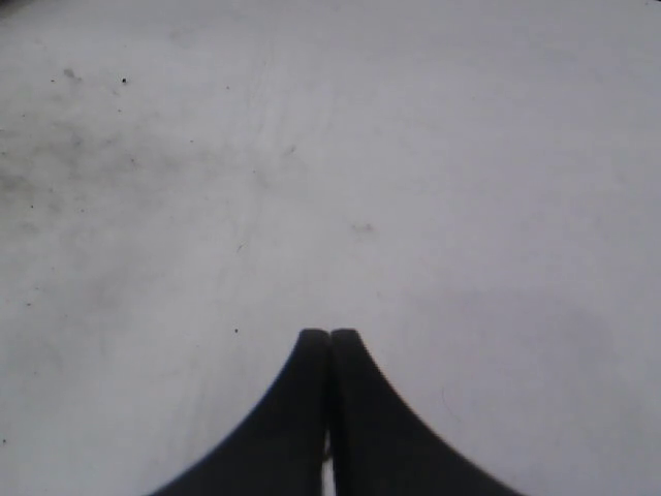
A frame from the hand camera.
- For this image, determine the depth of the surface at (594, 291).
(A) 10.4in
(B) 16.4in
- A
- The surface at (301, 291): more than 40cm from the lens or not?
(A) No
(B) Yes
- A
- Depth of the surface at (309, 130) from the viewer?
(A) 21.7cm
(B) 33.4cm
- B
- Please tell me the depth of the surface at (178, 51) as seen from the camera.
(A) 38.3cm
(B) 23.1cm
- A
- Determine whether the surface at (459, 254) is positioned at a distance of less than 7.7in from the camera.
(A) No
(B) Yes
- A
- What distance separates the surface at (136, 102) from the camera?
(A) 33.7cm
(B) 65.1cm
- A
